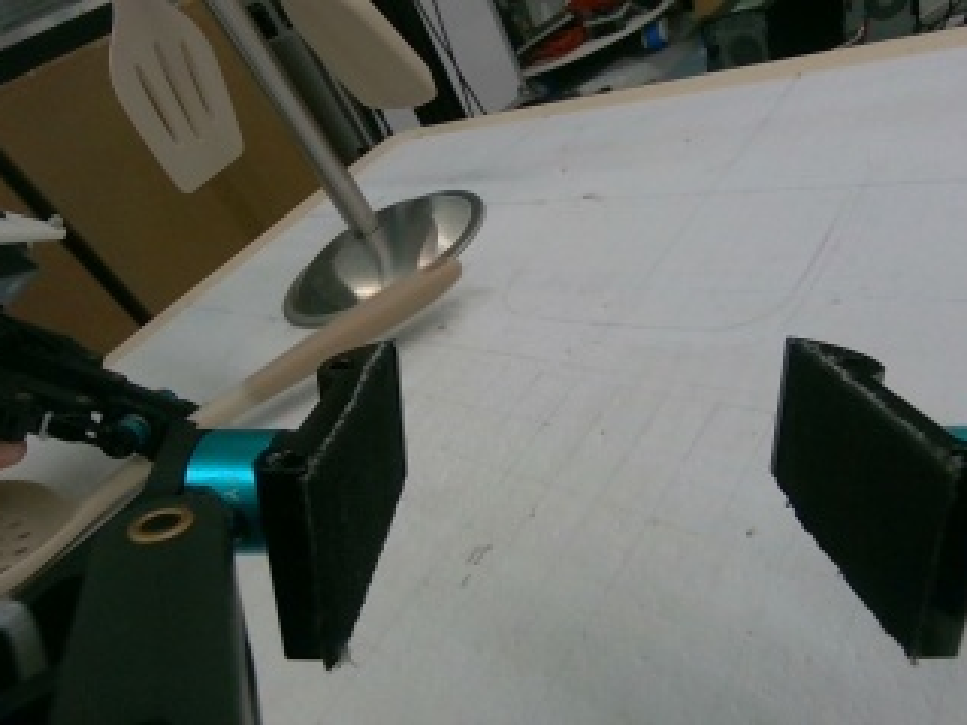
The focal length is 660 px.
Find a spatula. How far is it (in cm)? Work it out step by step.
Location: (164, 67)
Edge pixels: (124, 110), (216, 64)
Span in pixels = sqrt((216 - 124)^2 + (110 - 64)^2) = 103 px
Real span ≈ 6.1 cm
Depth = focal length * real span / span in pixels = 660 * 6.1 / 103 = 39.1 cm
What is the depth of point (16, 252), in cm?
30.8
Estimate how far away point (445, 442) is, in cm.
25.8
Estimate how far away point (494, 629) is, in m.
0.185
